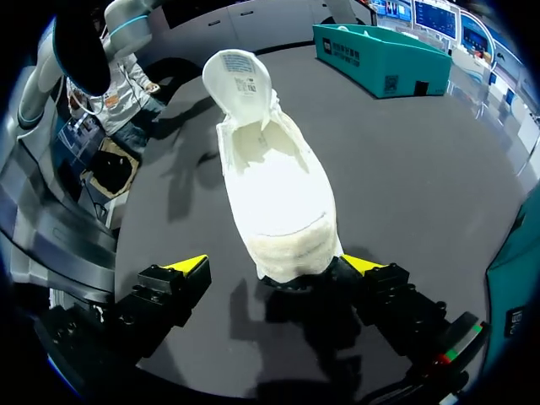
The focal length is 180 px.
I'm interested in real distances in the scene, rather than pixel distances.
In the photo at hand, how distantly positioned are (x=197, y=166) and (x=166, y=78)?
2448 mm

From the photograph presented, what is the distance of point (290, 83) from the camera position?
40.6cm

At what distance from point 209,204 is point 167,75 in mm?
2533

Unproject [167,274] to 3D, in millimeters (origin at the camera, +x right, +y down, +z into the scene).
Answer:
(-50, 38, 67)

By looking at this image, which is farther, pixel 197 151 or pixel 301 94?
pixel 301 94

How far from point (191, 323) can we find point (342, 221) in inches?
8.92

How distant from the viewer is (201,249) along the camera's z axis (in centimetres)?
21.7

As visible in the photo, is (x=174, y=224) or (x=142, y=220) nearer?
(x=174, y=224)

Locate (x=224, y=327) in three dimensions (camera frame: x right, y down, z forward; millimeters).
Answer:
(-57, 153, 157)

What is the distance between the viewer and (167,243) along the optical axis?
0.761 feet

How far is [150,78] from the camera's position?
1607 millimetres

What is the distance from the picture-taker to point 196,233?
0.759 ft

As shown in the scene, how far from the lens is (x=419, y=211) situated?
17.4cm

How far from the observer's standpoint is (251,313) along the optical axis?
0.163 metres

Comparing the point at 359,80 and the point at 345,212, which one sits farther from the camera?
the point at 359,80

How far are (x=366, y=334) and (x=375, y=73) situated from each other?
0.443 m

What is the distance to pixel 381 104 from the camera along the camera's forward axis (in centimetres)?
29.6
